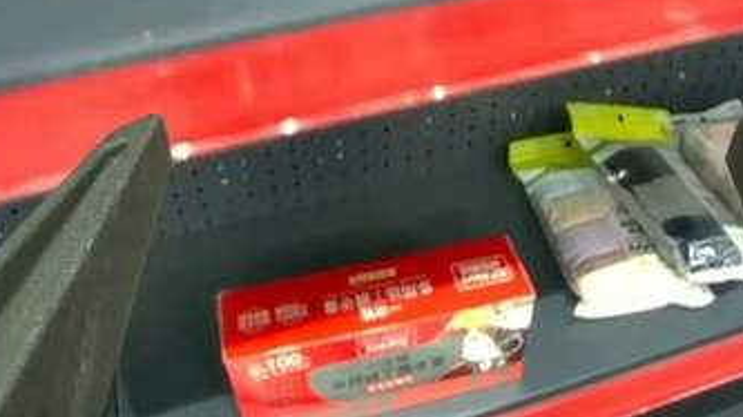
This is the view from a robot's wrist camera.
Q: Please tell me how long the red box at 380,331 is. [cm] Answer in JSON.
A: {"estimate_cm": 23}
